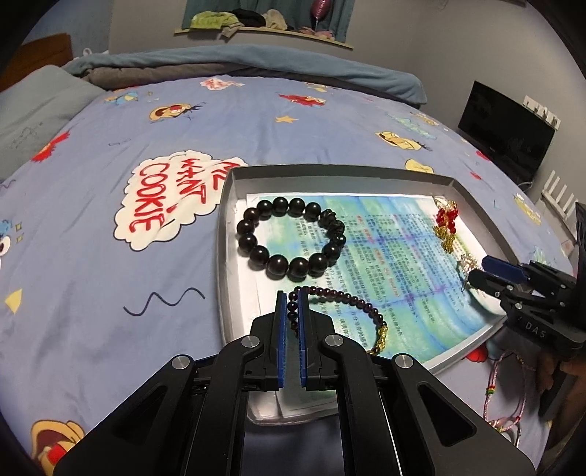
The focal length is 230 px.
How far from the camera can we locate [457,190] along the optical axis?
0.808 ft

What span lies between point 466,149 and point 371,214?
0.698 meters

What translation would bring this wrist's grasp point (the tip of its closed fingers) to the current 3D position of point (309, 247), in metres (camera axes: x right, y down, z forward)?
(0.013, -0.030, 0.050)

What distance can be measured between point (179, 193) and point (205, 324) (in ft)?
0.438

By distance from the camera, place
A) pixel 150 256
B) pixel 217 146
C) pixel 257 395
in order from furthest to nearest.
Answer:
pixel 217 146
pixel 150 256
pixel 257 395

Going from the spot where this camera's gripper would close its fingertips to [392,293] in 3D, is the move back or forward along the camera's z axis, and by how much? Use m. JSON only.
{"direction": "forward", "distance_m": 0.030}

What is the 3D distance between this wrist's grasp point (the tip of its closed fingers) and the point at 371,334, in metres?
0.059

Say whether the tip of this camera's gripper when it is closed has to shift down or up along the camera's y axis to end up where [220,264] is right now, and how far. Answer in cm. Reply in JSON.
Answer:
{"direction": "up", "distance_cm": 2.1}

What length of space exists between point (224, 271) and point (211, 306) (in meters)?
0.026

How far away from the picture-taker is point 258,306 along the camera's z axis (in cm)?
14.1

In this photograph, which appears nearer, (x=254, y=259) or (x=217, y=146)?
(x=254, y=259)

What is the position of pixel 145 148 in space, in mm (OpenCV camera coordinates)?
(-211, -133, 252)

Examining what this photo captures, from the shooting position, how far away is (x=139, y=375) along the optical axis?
93 mm

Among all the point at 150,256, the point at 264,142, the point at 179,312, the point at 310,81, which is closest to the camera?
the point at 179,312

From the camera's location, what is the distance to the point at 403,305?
0.154 metres

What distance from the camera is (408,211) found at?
23.3cm

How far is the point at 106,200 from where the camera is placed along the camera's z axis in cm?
17.4

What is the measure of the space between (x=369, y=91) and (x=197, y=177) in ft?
3.345

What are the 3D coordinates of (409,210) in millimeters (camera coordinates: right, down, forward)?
(134, -37, 235)

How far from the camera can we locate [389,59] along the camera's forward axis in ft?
5.262

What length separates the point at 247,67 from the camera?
717mm

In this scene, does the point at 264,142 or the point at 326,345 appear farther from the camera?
the point at 264,142

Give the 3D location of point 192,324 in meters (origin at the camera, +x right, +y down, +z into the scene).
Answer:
(-0.062, 0.051, 0.123)

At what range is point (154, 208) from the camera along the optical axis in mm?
178

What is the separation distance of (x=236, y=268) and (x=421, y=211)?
0.715 feet

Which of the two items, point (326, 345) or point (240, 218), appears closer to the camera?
point (326, 345)

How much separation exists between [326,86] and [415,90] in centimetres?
51.7
